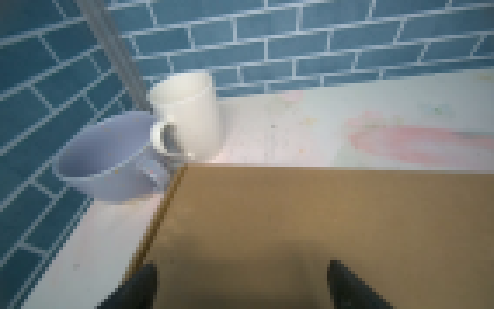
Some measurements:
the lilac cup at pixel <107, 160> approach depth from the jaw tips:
16.9 cm.
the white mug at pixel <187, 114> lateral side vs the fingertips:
Left.
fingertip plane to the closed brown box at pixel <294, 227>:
3.9 cm.
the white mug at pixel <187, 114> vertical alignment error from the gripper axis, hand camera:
Up by 5.0 cm.
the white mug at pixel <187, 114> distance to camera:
19.8 cm.
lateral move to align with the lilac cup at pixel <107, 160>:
Left by 18.9 cm.
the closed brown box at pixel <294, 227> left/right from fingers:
Right by 4.3 cm.
